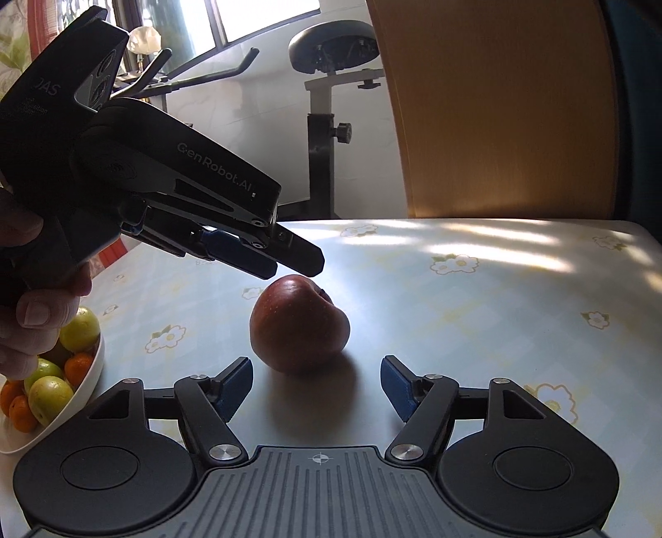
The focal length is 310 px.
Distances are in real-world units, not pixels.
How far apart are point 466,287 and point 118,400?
0.235 m

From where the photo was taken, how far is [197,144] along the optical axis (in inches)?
3.40

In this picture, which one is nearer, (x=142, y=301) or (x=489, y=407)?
(x=489, y=407)

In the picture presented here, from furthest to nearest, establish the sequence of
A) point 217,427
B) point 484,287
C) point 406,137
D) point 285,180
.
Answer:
point 285,180 → point 406,137 → point 484,287 → point 217,427

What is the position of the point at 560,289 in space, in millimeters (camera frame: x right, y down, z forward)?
(190, -1, 188)

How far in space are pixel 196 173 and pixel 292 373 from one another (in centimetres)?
13.3

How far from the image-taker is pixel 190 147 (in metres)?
0.086

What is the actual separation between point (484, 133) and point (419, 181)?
110 millimetres

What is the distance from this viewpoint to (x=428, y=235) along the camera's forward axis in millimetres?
310

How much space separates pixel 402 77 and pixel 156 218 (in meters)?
0.324

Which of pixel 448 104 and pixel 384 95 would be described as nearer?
pixel 448 104

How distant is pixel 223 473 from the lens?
1.99 inches

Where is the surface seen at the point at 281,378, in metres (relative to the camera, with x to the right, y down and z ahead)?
(-0.025, 0.058, 0.196)

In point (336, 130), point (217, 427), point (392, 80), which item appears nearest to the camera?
point (217, 427)

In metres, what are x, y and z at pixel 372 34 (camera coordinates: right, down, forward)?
(0.109, -0.520, 0.462)

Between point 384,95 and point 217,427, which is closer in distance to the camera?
point 217,427

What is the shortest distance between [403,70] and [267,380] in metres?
0.359

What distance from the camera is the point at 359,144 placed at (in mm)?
940

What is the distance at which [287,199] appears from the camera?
3.818ft

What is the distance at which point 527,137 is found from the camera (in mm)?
272

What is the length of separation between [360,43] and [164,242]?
2.041 ft

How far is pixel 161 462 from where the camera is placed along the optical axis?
50mm

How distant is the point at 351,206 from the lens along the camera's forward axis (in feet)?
3.562
